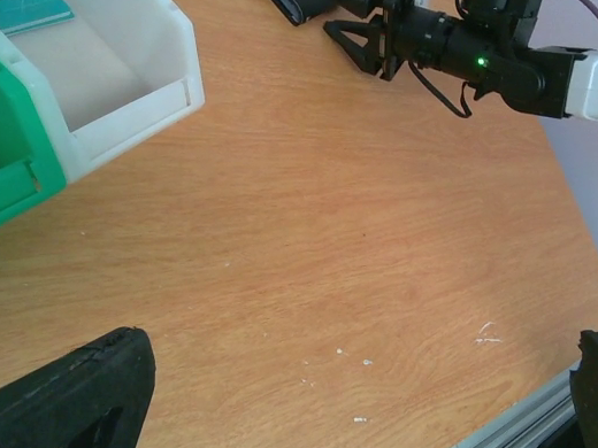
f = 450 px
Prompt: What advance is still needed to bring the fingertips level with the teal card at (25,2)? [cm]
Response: 27.2

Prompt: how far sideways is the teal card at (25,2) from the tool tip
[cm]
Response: 24.3 left

